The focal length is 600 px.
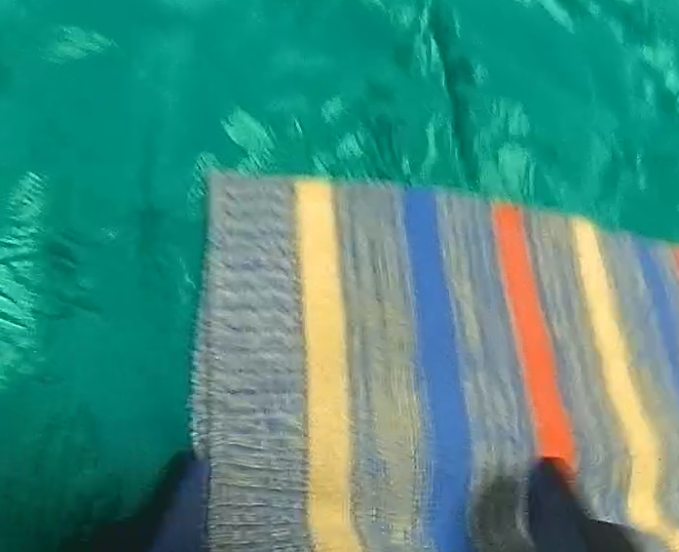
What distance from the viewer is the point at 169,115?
0.440 feet

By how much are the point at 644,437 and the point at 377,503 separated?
0.225 ft

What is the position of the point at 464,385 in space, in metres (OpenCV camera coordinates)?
(0.026, 0.022, 0.120)

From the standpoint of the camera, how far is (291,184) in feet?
0.438

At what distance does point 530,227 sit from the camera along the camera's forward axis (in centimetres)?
14.9

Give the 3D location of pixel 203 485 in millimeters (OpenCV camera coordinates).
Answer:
(-24, 36, 98)

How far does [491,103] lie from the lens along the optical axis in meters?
0.173

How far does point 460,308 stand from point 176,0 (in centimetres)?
11.4

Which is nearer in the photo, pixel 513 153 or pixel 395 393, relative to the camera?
pixel 395 393

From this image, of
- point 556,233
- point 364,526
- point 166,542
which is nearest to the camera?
point 166,542

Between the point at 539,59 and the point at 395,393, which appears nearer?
the point at 395,393

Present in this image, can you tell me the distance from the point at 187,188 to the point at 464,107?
0.281ft

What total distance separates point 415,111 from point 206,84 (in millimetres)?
57

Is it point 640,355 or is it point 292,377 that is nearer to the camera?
point 292,377

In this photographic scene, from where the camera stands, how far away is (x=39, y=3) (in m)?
0.136

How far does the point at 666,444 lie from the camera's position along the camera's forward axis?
0.414 feet

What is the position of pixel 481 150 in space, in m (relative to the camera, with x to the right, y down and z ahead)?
(0.039, -0.035, 0.161)

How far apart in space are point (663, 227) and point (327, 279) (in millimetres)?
119

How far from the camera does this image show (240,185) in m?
0.129

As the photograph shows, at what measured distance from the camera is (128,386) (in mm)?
104

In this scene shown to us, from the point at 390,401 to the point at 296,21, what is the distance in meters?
0.112

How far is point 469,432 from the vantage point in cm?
11.5

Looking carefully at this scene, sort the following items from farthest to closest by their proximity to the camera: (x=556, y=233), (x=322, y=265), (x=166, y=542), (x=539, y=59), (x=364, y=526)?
(x=539, y=59)
(x=556, y=233)
(x=322, y=265)
(x=364, y=526)
(x=166, y=542)
